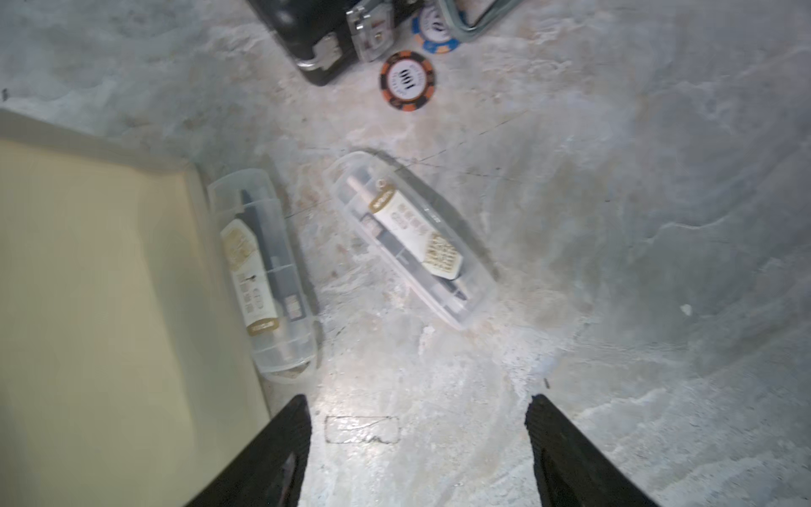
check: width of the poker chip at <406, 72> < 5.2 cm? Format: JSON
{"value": true}

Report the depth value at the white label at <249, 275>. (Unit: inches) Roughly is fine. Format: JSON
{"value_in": 7}

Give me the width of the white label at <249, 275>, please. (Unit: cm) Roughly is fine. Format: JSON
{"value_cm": 2}

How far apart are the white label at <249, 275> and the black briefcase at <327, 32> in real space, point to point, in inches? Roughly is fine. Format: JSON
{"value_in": 6}

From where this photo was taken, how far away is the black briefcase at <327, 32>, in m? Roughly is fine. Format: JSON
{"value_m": 0.16}

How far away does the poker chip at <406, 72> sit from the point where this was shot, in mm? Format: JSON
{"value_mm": 209}

